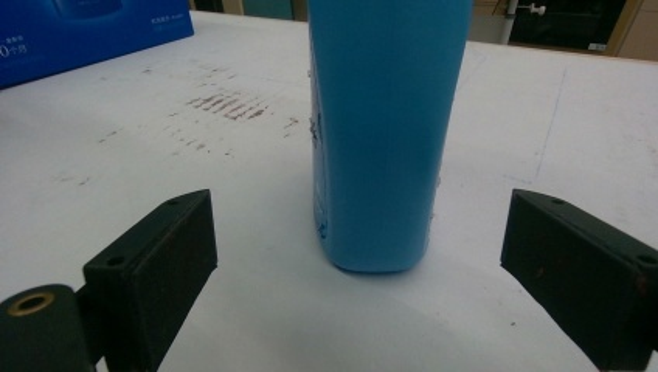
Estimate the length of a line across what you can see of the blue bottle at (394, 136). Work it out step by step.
True size ≈ 4.0 cm
Edges: (314, 136), (444, 136)
Size in the image = 444 - 314 = 130 px
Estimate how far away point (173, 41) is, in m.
0.453
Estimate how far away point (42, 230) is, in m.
0.164
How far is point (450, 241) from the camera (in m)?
0.148
